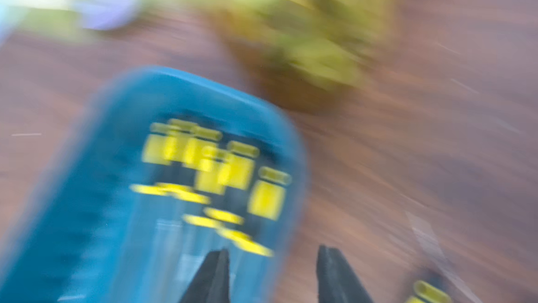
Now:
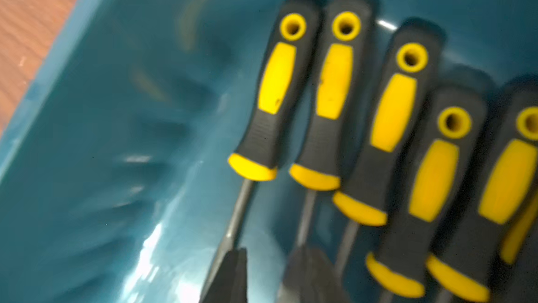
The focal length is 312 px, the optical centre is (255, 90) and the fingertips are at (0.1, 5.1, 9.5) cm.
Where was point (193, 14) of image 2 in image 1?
[121, 134]
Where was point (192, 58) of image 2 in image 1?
[120, 146]
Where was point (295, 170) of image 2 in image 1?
[161, 185]
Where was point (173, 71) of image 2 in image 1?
[114, 157]
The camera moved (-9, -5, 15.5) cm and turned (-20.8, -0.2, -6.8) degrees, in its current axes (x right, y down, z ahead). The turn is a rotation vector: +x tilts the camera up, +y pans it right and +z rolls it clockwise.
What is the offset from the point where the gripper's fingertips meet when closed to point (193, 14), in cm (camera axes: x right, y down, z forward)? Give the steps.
Match in image 1: (121, 134)
Lens distortion: small, but non-square pixels can throw off triangulation
Estimated depth ≈ 9.8 cm
Right of the camera ≈ -1.9 cm
Down from the camera ≈ -2.2 cm
From the fingertips = (right, down, depth) - fingertips = (-1.9, -2.2, 9.8) - (0.1, 5.1, 9.5) = (-2.0, -7.3, 0.3) cm
Is that point where the fingertips would close? no
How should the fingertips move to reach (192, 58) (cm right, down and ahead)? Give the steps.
Match in image 1: (120, 146)
Lens distortion: small
Corrected for the turn = (120, 146) rotated by (20.8, 0.2, 6.8) degrees = (121, 15)
Parallax in x = 121 - 192 = -71 px
Pixels from centre = 121 - 255 = -134 px
Depth = (focal length × move right - pixels from centre × move ahead) / parallax = (312 × (-9) - (-134) × 15.5) / (-71) = (-2808 - (-2077)) / (-71) = -731 / (-71) = 10.3 cm
Right of the camera = (x - centre x) × depth / focal length = (192 - 255) × 10.3 / 312 = -2.1 cm
Down from the camera = (y - centre y) × depth / focal length = (58 - 90) × 10.3 / 312 = -1.1 cm
From the fingertips = (right, down, depth) - fingertips = (-2.1, -1.1, 10.3) - (0.1, 5.1, 9.5) = (-2.2, -6.2, 0.8) cm
Is that point where the fingertips would close? no
